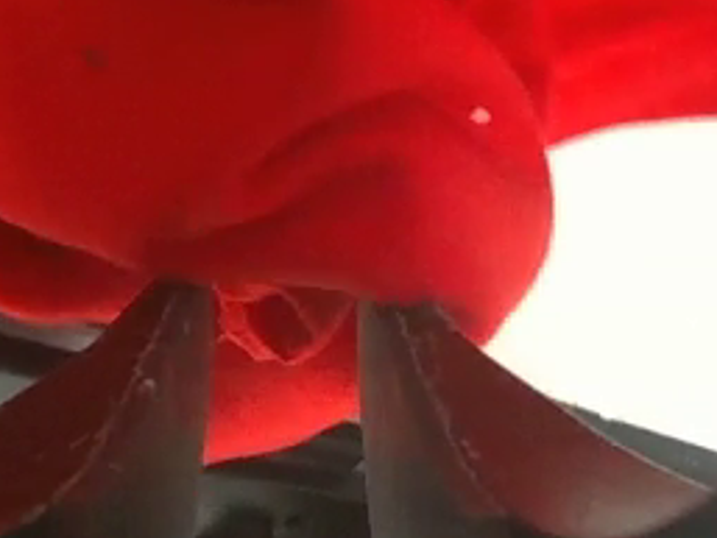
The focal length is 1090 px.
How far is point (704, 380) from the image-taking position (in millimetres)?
370

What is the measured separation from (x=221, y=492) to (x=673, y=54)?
0.176m

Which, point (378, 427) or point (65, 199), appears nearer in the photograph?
point (378, 427)

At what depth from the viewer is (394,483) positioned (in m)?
0.103

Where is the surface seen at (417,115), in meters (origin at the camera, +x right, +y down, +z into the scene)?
(0.008, -0.021, 0.148)

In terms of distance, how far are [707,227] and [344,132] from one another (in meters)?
0.183

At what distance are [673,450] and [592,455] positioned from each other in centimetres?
33.7

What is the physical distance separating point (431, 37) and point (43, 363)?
0.477 ft

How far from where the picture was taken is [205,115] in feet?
0.478

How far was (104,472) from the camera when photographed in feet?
0.253

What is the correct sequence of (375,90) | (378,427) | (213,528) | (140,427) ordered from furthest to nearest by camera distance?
(213,528)
(375,90)
(378,427)
(140,427)

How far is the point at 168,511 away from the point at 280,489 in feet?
0.769

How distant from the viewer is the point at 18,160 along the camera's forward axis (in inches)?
5.83

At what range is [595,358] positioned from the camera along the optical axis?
335mm

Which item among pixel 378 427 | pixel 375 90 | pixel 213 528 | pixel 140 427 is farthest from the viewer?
pixel 213 528

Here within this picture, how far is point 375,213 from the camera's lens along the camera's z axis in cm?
14.5

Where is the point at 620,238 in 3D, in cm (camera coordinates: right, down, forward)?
(6.8, -0.9, 29.0)

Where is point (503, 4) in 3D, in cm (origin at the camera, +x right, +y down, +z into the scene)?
(2.7, -4.9, 19.8)

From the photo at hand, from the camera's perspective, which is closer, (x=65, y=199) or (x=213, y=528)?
(x=65, y=199)

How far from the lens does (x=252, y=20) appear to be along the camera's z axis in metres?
0.148

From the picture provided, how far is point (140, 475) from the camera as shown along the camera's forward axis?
8.3cm
